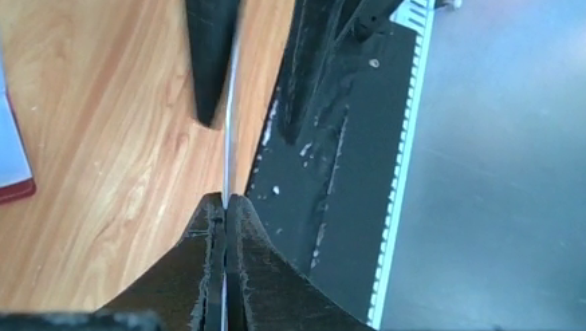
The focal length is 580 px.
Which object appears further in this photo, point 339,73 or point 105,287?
point 339,73

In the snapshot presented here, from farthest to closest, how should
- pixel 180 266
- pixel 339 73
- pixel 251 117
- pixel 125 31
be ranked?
pixel 339 73, pixel 251 117, pixel 125 31, pixel 180 266

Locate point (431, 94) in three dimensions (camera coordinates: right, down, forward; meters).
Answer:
(0.122, -0.064, 0.534)

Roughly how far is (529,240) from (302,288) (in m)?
0.503

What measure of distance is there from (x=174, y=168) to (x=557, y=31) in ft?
1.474

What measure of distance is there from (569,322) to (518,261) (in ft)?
0.236

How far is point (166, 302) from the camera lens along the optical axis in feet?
0.265

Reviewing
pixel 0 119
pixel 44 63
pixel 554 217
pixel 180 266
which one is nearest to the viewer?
pixel 180 266

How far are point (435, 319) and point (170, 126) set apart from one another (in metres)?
0.258

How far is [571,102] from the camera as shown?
24.35 inches

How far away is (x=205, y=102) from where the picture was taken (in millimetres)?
142

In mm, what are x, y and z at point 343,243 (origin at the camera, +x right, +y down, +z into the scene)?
(37, 59, 454)

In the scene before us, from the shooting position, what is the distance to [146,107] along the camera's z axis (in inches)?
16.28

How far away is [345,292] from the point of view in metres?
0.445

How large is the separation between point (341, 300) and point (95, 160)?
207mm

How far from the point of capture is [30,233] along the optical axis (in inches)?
14.08

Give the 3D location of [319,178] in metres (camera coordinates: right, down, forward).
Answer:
(0.019, 0.010, 0.460)

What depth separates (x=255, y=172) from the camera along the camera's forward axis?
438 millimetres

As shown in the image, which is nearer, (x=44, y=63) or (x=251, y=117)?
(x=44, y=63)

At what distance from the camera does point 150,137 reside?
0.410m

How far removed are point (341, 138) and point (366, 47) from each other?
91mm

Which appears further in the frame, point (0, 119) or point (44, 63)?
point (44, 63)

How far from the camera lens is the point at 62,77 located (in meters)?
0.390
